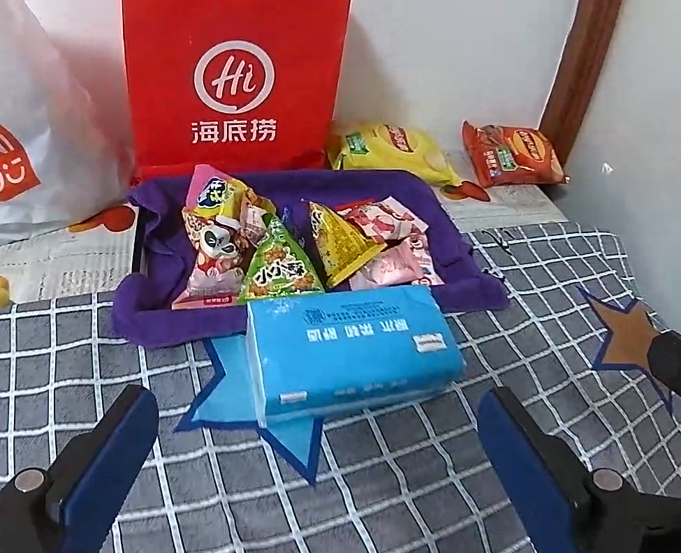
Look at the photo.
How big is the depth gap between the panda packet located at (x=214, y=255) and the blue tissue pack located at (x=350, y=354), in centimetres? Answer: 4.8
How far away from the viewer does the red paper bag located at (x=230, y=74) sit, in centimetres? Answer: 40.0
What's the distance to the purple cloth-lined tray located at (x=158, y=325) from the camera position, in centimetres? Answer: 32.4
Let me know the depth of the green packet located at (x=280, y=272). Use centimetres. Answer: 36.4
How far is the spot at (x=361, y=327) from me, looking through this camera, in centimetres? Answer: 32.0
